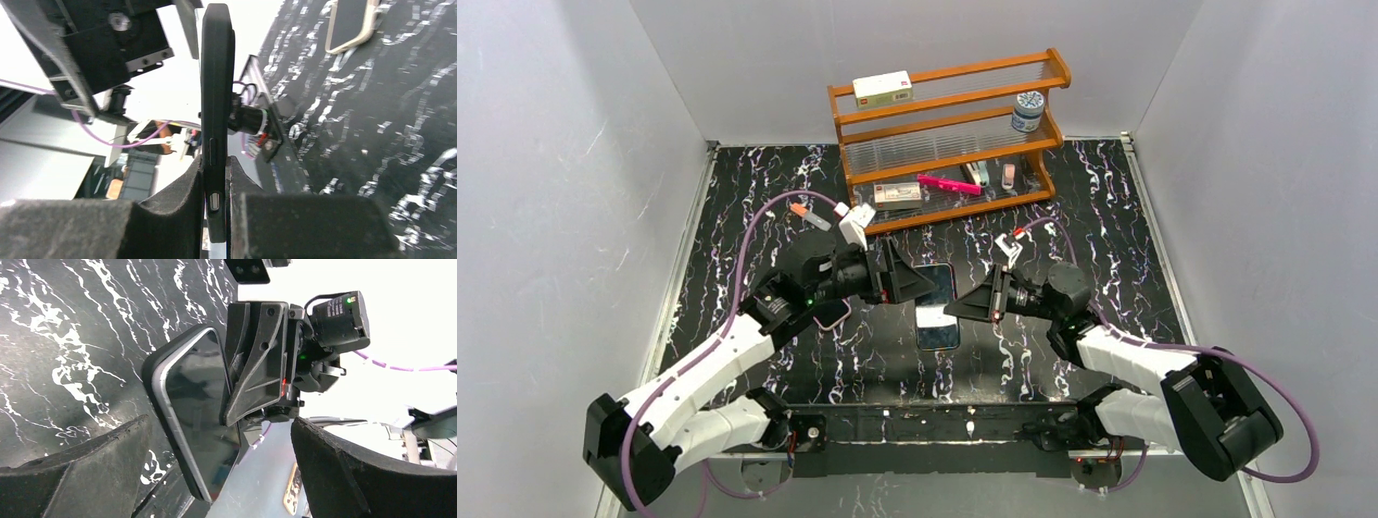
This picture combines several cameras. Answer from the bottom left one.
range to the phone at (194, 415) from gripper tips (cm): 2.8
